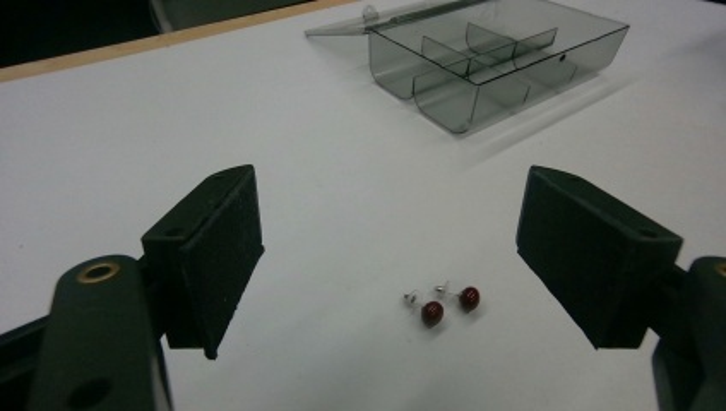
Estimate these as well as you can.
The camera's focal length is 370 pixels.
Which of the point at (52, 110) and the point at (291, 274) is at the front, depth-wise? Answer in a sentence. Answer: The point at (291, 274) is the nearer one.
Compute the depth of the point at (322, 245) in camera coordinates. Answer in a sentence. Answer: That's 20.8 cm.
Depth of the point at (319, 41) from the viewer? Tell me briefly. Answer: About 41.1 cm.
